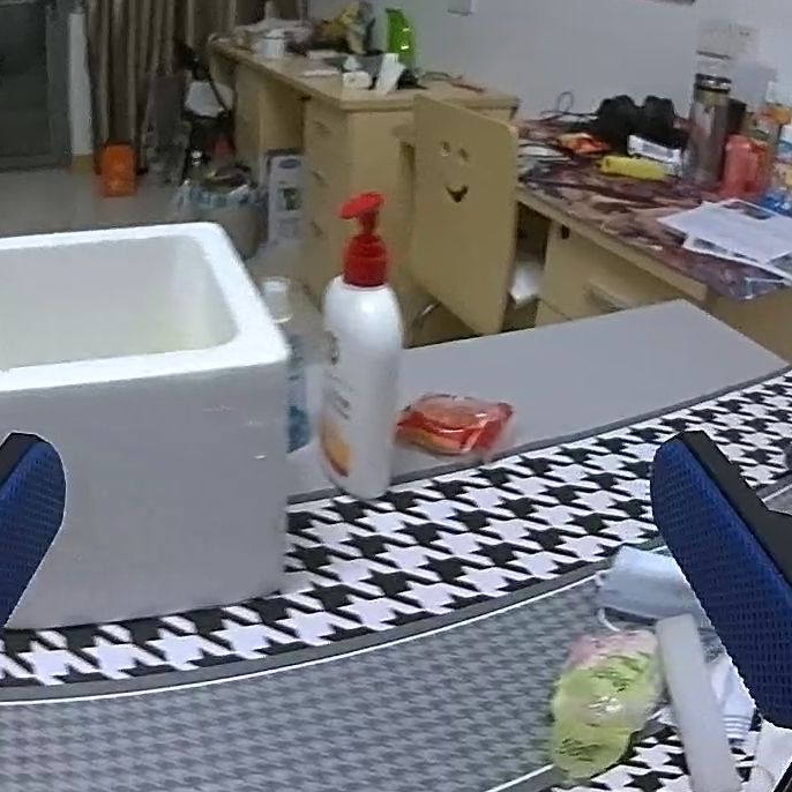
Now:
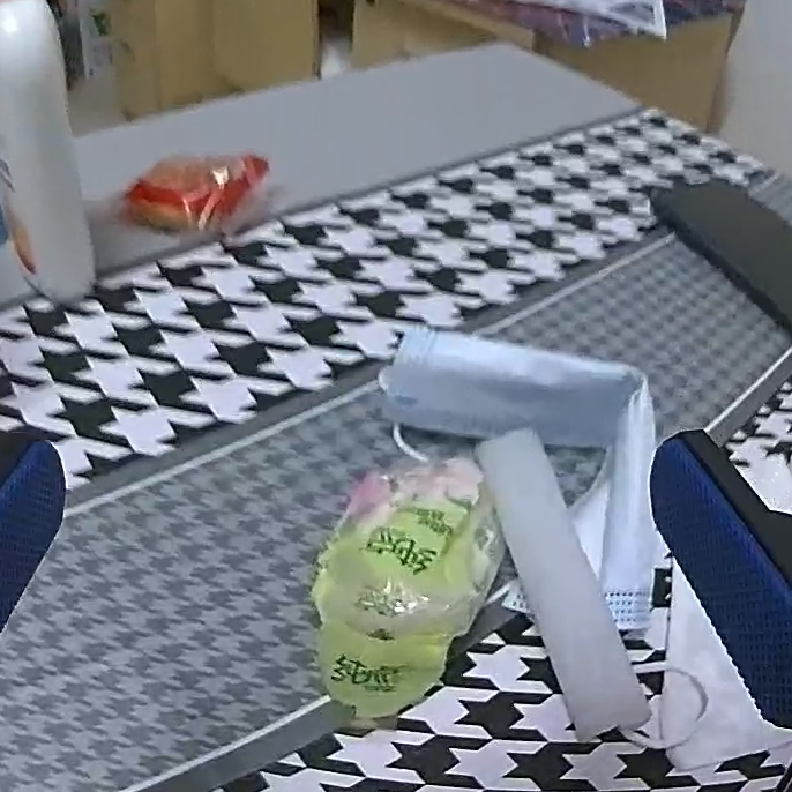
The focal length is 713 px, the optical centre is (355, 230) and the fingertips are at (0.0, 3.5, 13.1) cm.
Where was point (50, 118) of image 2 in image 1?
[390, 377]
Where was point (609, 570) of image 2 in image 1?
[726, 702]
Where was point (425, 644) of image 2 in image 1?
[617, 733]
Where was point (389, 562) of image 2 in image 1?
[606, 683]
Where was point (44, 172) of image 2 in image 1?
[376, 414]
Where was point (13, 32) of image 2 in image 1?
[370, 313]
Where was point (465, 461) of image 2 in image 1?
[646, 631]
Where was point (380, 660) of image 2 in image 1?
[591, 741]
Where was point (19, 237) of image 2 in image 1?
[333, 449]
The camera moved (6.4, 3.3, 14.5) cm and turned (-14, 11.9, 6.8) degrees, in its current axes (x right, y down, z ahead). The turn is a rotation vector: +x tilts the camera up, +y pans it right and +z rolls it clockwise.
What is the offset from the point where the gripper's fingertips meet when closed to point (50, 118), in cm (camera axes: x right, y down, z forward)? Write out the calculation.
Same point in image 1: (390, 377)
Lens distortion: too large to triangulate
Depth by eye: about 27.7 cm
Right of the camera: about -12.8 cm
Down from the camera: about -4.7 cm
From the fingertips = (right, down, depth) - fingertips = (-12.8, -4.7, 27.7) - (0.0, 3.5, 13.1) = (-12.8, -8.2, 14.6) cm
Would the fingertips close on that exact spot? no
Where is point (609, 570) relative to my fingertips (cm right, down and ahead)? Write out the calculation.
Same point in image 1: (726, 702)
Lens distortion: too large to triangulate
Depth by eye: about 19.6 cm
Right of the camera: about 8.0 cm
Down from the camera: about 10.7 cm
From the fingertips = (right, down, depth) - fingertips = (8.0, 10.7, 19.6) - (0.0, 3.5, 13.1) = (8.0, 7.2, 6.5) cm
Would the fingertips close on that exact spot? no
